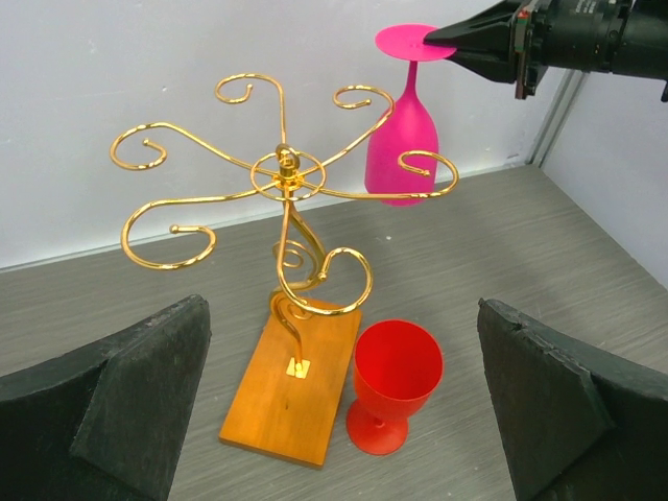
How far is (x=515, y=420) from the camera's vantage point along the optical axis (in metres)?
0.115

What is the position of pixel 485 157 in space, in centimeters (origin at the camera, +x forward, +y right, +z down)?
(90.5, 30.9, -19.0)

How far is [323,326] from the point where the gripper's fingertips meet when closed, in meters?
0.465

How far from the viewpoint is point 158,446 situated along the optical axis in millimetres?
110

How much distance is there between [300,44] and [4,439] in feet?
2.060

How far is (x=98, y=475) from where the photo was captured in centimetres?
8.5

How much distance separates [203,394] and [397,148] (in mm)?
370

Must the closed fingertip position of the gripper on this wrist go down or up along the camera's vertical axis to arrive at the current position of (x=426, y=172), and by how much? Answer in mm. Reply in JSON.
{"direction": "up", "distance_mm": 99}

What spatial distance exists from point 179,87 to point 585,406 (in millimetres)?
621

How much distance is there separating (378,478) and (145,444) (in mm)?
456

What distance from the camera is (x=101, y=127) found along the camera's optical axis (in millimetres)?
596

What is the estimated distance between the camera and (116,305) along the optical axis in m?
0.635

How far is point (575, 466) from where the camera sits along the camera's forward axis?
8.4 centimetres

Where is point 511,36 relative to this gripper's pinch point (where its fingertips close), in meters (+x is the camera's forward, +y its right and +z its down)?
(0.212, 0.142, -0.194)

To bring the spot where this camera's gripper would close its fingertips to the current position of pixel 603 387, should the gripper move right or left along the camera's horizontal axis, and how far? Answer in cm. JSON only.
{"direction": "right", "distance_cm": 4.3}

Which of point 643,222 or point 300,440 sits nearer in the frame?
point 300,440

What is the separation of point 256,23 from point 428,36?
26.5cm

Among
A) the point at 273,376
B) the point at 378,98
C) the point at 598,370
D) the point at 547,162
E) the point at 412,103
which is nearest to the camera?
the point at 598,370

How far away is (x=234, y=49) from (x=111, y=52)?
0.475ft

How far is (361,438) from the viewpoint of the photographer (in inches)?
20.55

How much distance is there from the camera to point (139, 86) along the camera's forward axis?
0.576m

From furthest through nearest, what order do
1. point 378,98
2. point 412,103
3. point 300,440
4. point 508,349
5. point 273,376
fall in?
1. point 378,98
2. point 273,376
3. point 300,440
4. point 412,103
5. point 508,349

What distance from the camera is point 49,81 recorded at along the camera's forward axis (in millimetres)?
537

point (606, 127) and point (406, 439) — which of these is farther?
point (606, 127)

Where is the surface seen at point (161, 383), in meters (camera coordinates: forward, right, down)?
(0.113, -0.043, 0.033)

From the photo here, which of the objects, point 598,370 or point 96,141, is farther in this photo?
point 96,141

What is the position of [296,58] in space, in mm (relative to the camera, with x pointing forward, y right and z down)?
(624, -50, -264)
